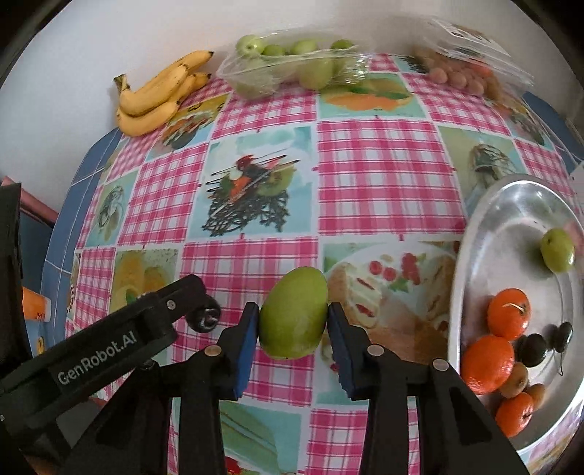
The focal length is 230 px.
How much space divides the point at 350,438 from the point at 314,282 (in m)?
0.119

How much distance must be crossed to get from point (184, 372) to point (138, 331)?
0.023m

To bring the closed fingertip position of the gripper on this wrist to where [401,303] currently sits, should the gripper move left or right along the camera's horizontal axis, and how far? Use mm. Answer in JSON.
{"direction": "right", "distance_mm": 74}

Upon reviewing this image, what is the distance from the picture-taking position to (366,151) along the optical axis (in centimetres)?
17.8

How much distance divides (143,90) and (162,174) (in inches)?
8.33

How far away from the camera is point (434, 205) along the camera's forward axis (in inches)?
5.90

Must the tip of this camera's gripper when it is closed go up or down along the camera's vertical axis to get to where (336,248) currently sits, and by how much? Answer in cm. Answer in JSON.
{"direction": "up", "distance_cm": 3.9}

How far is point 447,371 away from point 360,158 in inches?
6.76

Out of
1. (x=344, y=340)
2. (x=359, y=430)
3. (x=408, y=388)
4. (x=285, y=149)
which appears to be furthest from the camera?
(x=285, y=149)

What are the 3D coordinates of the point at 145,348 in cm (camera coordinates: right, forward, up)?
(-5.6, 6.7, -3.7)

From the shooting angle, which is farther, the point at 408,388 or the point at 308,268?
the point at 308,268

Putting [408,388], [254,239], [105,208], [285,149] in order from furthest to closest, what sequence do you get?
[105,208] > [285,149] > [254,239] > [408,388]

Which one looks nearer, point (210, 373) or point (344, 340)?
point (210, 373)

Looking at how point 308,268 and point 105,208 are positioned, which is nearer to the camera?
point 308,268

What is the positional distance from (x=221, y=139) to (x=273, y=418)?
10.89 inches

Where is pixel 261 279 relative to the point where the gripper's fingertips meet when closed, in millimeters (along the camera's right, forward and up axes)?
(-23, 37, 16)

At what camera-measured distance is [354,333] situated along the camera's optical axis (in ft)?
0.295

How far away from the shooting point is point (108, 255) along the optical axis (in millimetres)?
224

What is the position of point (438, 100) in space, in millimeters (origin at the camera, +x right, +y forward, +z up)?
(175, 177, 179)

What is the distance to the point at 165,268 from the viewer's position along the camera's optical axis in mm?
192

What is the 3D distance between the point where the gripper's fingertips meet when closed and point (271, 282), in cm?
4.0

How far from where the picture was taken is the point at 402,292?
0.455 feet

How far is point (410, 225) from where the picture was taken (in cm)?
15.1

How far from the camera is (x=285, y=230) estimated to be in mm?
173

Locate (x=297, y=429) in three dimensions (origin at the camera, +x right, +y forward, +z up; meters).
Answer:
(0.005, 0.124, -0.128)

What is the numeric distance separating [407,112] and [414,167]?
7.7cm

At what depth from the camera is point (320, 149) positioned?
189mm
